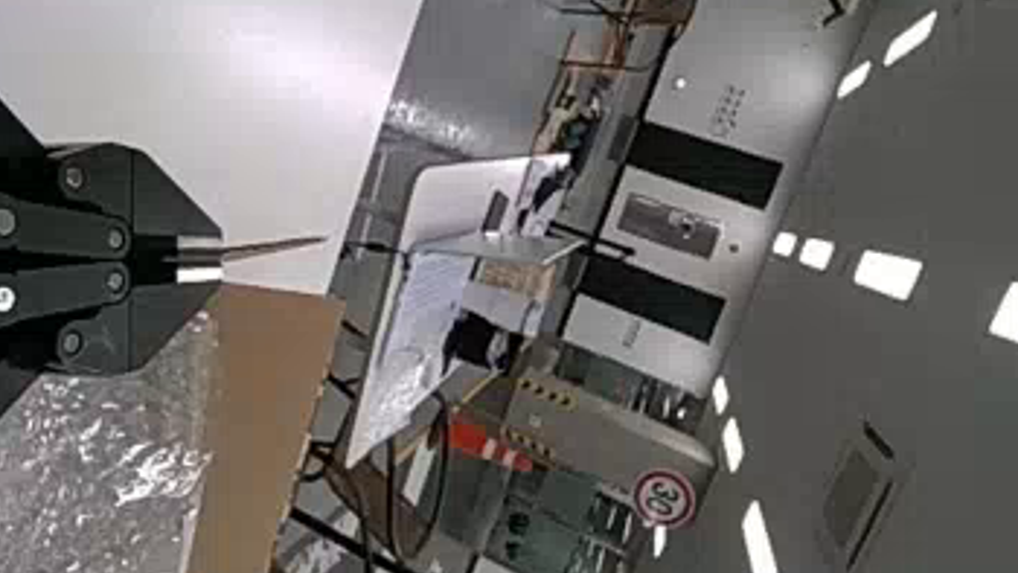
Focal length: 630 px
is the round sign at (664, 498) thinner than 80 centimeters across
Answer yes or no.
yes

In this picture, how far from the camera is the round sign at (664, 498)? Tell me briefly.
The round sign at (664, 498) appears at a camera distance of 183.0 inches.

